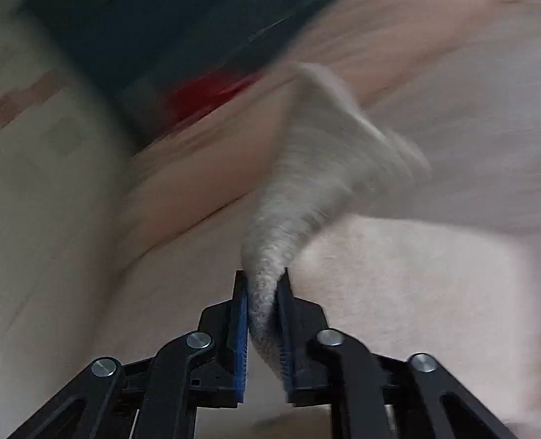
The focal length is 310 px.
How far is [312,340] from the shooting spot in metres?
0.081

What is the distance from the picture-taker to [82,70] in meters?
1.672

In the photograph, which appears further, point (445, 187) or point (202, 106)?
point (202, 106)

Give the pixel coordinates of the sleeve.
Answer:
(320, 165)

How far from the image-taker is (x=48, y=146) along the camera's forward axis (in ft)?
4.641

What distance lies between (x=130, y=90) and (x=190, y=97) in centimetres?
85.4

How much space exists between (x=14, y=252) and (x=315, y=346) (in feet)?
5.070

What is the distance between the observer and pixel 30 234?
116.3cm

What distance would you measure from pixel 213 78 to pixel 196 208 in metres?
0.651

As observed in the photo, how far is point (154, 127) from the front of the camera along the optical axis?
1.902m

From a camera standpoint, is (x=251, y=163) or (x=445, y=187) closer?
(x=445, y=187)

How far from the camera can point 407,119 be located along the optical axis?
57.9 centimetres

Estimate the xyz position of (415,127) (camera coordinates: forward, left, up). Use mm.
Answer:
(541, -290, 180)

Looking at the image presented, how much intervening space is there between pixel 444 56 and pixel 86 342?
181.9 cm

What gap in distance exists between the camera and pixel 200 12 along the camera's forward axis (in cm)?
142.6

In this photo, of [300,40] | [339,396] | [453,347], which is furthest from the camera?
[300,40]

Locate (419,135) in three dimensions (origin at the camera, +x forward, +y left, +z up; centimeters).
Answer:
(51.6, -28.3, 15.6)

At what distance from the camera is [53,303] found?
113.9 centimetres
